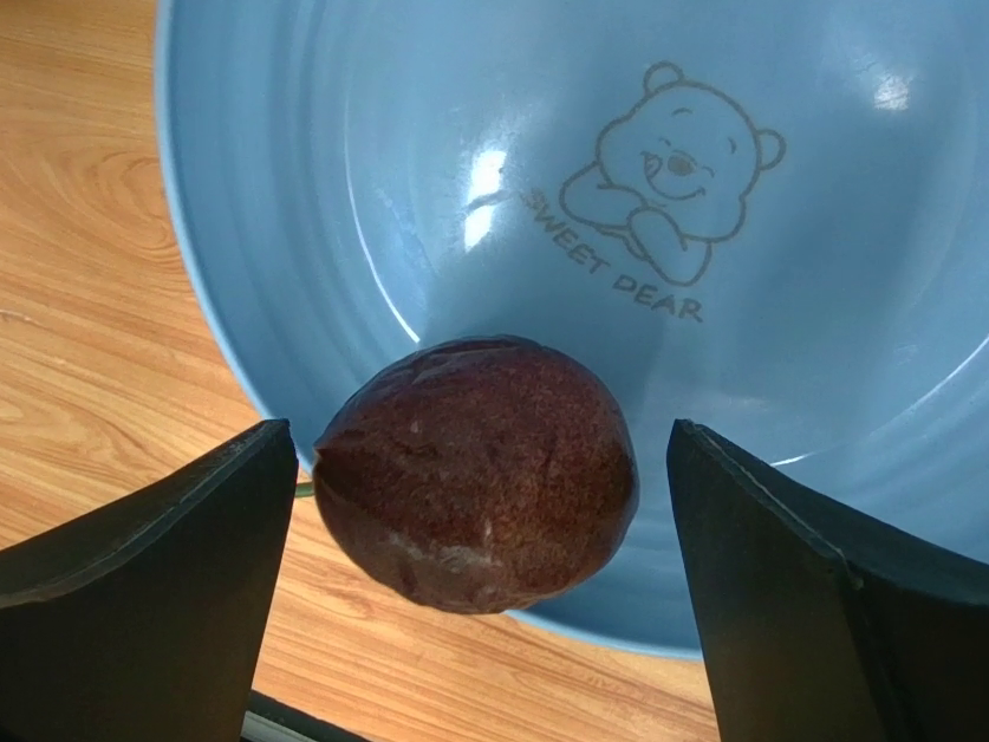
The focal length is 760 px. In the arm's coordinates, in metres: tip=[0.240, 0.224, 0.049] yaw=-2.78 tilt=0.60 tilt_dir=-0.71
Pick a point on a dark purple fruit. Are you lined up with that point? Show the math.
Dark purple fruit: at (481, 505)
Where the gripper would land, going straight down: (478, 439)
Offset right in the image ≈ 0.007 m
Offset up in the image ≈ -0.002 m
Image right, in the arm's axes = (cos(yaw), sin(yaw)) = (cos(-2.78), sin(-2.78)) = (-0.935, -0.354)
Image up, in the arm's axes = (-sin(yaw), cos(yaw)) = (0.354, -0.935)
Move = offset right × image right + offset up × image up = 0.007 × (-0.935, -0.354) + (-0.002) × (0.354, -0.935) = (-0.007, -0.001) m
Goal = tip + move = (0.240, 0.224) + (-0.007, -0.001) = (0.233, 0.223) m
Distance to move = √((-0.007)² + (-0.001)²) = 0.007 m
Lined up (within 0.02 m)? 0.007 < 0.02, so yes
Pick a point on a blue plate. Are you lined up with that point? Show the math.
Blue plate: at (889, 338)
Where the gripper would land, going straight down: (478, 439)
Offset right in the image ≈ 0.074 m
Offset up in the image ≈ 0.019 m
Image right, in the arm's axes = (cos(yaw), sin(yaw)) = (cos(-2.78), sin(-2.78)) = (-0.935, -0.354)
Image up, in the arm's axes = (-sin(yaw), cos(yaw)) = (0.354, -0.935)
Move = offset right × image right + offset up × image up = 0.074 × (-0.935, -0.354) + 0.019 × (0.354, -0.935) = (-0.062, -0.044) m
Goal = tip + move = (0.240, 0.224) + (-0.062, -0.044) = (0.178, 0.180) m
Distance to move = √((-0.062)² + (-0.044)²) = 0.076 m
Lined up (within 0.02 m)? 0.076 ≥ 0.02, so no
